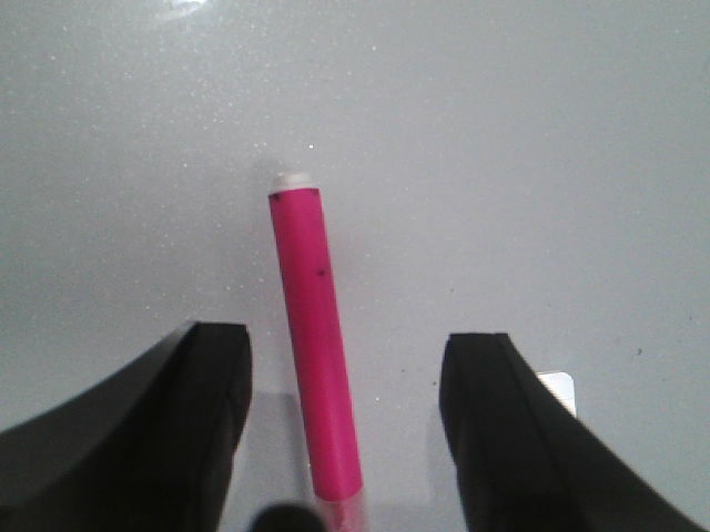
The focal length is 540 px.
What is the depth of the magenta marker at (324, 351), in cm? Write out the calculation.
Actual size: about 1.5 cm
Edge pixels: (294, 357), (342, 349)
Size in pixels = sqrt((342 - 294)^2 + (357 - 349)^2) = 49 px
Depth = focal length * actual size / size in pixels = 540 * 1.5 / 49 = 16.5 cm
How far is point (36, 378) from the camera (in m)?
0.165
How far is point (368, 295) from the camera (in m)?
0.177
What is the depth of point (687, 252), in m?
0.190
